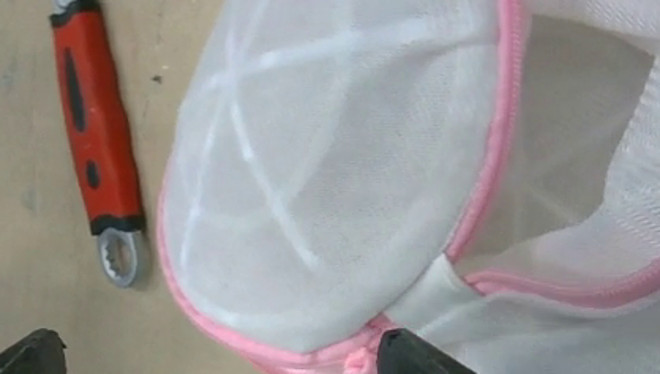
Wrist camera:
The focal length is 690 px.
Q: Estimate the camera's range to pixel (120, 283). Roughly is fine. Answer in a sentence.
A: Pixel (120, 283) has a depth from the camera of 32 cm.
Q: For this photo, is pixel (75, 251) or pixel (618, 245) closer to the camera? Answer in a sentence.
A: Between pixel (618, 245) and pixel (75, 251), the nearer to the camera turns out to be pixel (618, 245).
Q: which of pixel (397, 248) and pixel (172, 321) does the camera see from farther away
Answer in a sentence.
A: Out of pixel (397, 248) and pixel (172, 321), the one further from the camera is pixel (172, 321).
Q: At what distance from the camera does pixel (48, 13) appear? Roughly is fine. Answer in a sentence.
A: The depth of pixel (48, 13) is 35 cm.
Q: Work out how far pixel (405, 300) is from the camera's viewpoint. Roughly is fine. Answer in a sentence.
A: The estimated depth of pixel (405, 300) from the camera is 17 cm.
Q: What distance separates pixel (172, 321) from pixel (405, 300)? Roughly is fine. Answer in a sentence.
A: distance from pixel (172, 321) to pixel (405, 300) is roughly 18 cm
